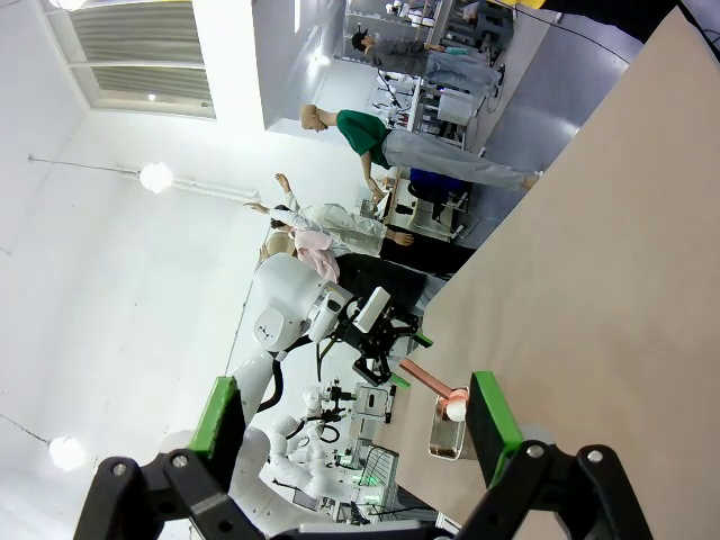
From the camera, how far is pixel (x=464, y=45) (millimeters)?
4010 millimeters
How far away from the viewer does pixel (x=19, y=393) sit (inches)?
112.1 inches
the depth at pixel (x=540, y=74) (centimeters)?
271.9 centimeters
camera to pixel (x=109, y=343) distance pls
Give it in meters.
3.463 meters
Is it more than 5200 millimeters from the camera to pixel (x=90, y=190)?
no
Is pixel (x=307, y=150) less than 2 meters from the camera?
no
